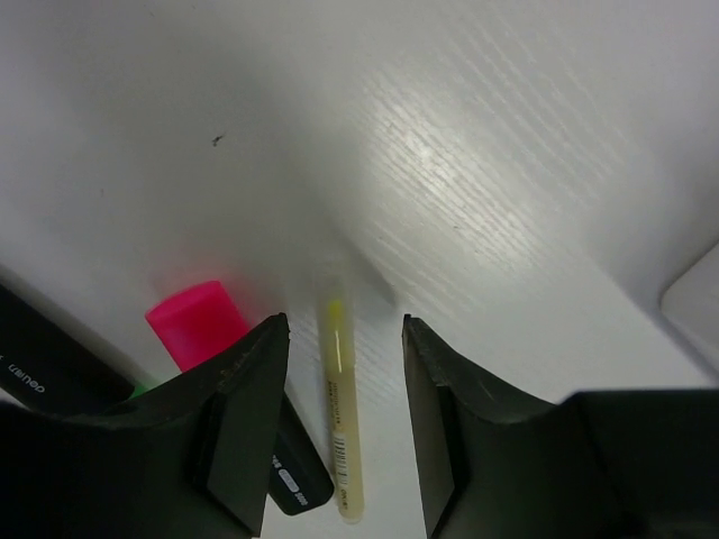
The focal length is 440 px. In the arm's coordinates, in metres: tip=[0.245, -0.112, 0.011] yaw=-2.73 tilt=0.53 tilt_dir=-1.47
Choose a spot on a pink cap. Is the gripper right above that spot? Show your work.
Pink cap: pixel (198, 323)
Spot straight below the gripper: (341, 315)
Gap right in the picture ~ -0.046 m
Gap up in the picture ~ 0.007 m
Picture right, in the arm's axes = (cos(yaw), sin(yaw)) = (cos(-2.73), sin(-2.73)) = (-0.916, -0.400)
Picture up, in the arm's axes = (-sin(yaw), cos(yaw)) = (0.400, -0.916)
Move = gap right * picture right + gap up * picture up = -0.046 * (-0.916, -0.400) + 0.007 * (0.400, -0.916) = (0.045, 0.012) m
Goal = tip + move = (0.245, -0.112) + (0.045, 0.012) = (0.290, -0.100) m
Length of the move = sqrt(0.045**2 + 0.012**2) = 0.047 m
Lined up (within 0.02 m)? 0.047 >= 0.02, so no
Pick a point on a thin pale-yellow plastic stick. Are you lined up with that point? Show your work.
Thin pale-yellow plastic stick: pixel (342, 449)
Spot straight below the gripper: (341, 315)
Gap right in the picture ~ -0.002 m
Gap up in the picture ~ -0.059 m
Picture right, in the arm's axes = (cos(yaw), sin(yaw)) = (cos(-2.73), sin(-2.73)) = (-0.916, -0.400)
Picture up, in the arm's axes = (-sin(yaw), cos(yaw)) = (0.400, -0.916)
Move = gap right * picture right + gap up * picture up = -0.002 * (-0.916, -0.400) + (-0.059) * (0.400, -0.916) = (-0.022, 0.055) m
Goal = tip + move = (0.245, -0.112) + (-0.022, 0.055) = (0.223, -0.057) m
Length of the move = sqrt((-0.022)**2 + 0.055**2) = 0.059 m
Lined up (within 0.02 m)? 0.059 >= 0.02, so no
